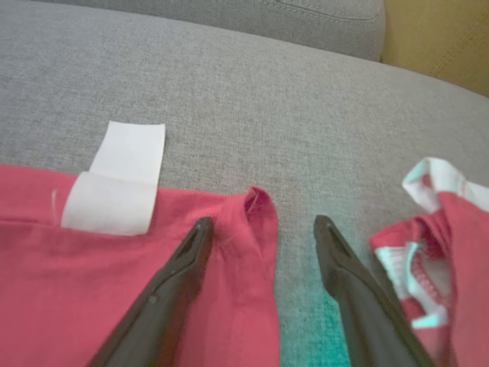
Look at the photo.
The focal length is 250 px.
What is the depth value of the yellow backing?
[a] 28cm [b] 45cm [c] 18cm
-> a
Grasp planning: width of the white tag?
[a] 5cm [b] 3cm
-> b
